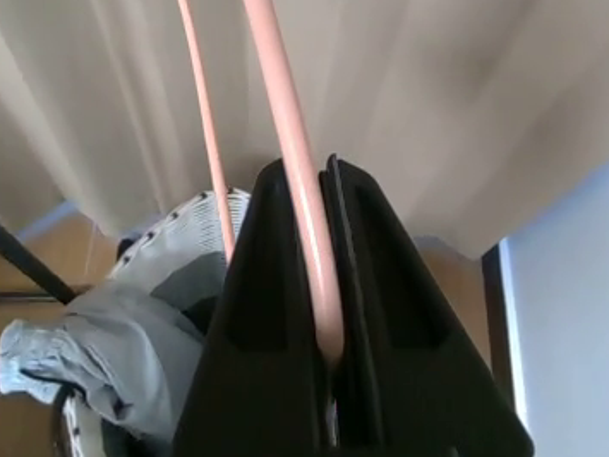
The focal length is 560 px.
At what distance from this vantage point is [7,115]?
0.773m

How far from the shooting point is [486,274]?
3.604 ft

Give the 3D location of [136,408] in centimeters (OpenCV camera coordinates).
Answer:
(-18.2, 19.4, 60.7)

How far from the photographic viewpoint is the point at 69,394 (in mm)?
557

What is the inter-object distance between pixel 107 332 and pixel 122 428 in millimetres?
112

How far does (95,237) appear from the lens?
3.494 ft

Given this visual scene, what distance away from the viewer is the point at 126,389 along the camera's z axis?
0.590 meters

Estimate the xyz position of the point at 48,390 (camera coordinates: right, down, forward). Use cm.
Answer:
(-25.5, 16.2, 55.2)

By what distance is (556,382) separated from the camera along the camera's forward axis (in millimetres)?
930

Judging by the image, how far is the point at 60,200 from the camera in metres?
1.065

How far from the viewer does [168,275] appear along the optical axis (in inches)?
30.06

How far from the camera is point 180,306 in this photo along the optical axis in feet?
2.737

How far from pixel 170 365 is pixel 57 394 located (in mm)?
133

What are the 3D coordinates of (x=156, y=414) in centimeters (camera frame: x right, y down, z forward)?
(-16.6, 20.9, 63.1)
